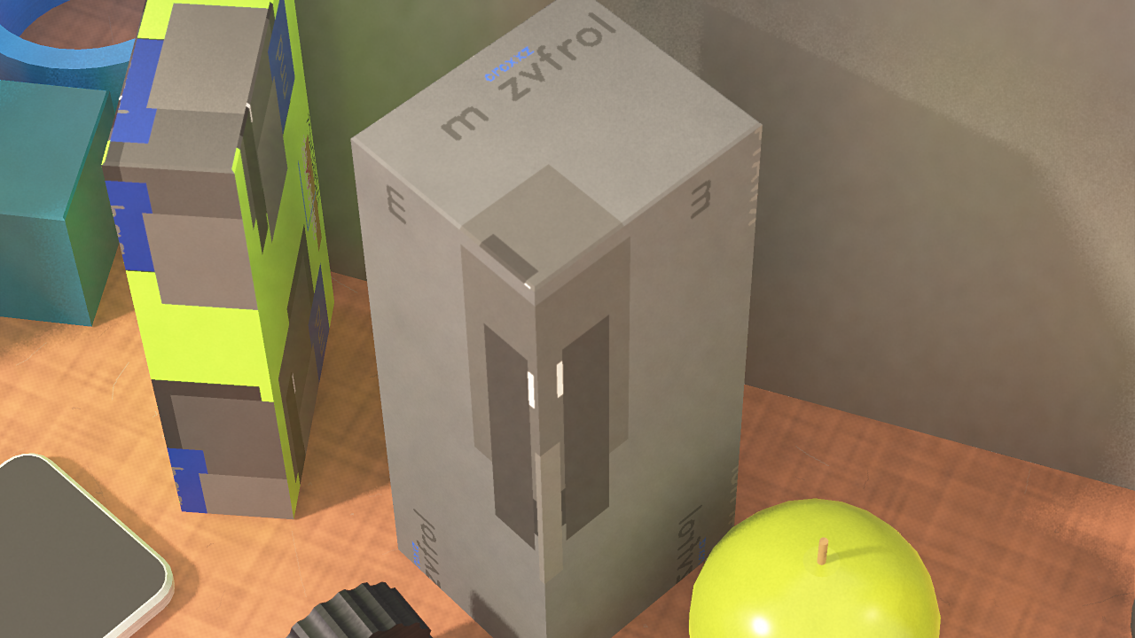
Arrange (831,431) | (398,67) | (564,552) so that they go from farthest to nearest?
(831,431), (398,67), (564,552)

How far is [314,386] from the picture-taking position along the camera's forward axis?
833mm

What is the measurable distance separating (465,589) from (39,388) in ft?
0.544

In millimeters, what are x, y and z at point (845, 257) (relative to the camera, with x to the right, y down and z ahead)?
(83, -18, 775)

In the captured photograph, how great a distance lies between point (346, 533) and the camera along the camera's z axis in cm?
80.7

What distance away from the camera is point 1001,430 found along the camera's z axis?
32.01 inches

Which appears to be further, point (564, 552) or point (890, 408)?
point (890, 408)

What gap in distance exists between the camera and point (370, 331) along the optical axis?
856 millimetres

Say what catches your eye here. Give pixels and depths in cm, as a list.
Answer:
- box [560, 321]: 64.0 cm

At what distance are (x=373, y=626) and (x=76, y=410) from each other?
0.520 feet

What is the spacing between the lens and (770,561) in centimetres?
72.4

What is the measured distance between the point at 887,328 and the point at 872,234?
0.042m

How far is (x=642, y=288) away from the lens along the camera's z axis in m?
0.661

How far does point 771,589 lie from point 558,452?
0.079 m

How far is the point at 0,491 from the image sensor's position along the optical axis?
80.9cm

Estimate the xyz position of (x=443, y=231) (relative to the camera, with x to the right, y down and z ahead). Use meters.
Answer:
(-0.030, -0.022, 0.642)

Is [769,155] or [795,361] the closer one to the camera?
[769,155]

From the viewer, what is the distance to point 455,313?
26.20 inches
